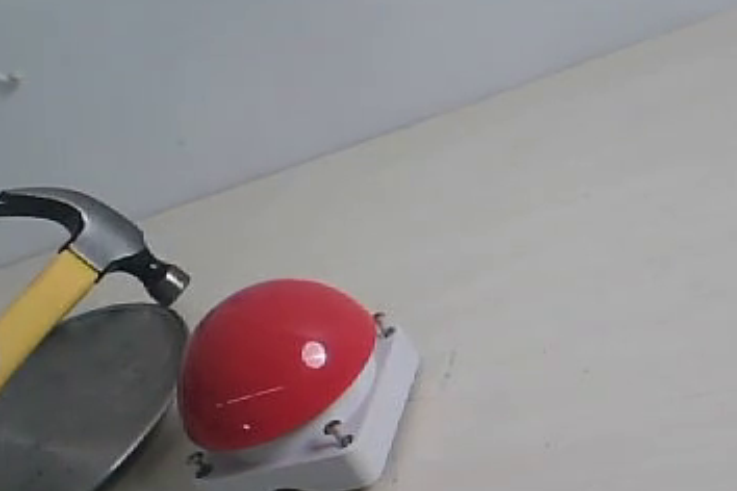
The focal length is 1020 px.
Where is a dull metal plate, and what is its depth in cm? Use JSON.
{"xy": [75, 412], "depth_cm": 59.1}
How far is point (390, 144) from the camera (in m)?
0.699
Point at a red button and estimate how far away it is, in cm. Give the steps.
Pixel: (284, 346)
Edge pixels: (180, 403), (364, 311)
Span in the image = sqrt((364 - 180)^2 + (403 - 311)^2) = 206 px
Actual span ≈ 8.6 cm
Distance from the camera = focal length * actual span / span in the image = 1020 * 8.6 / 206 = 42.6 cm
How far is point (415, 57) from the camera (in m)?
0.680
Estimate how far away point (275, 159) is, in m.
0.745
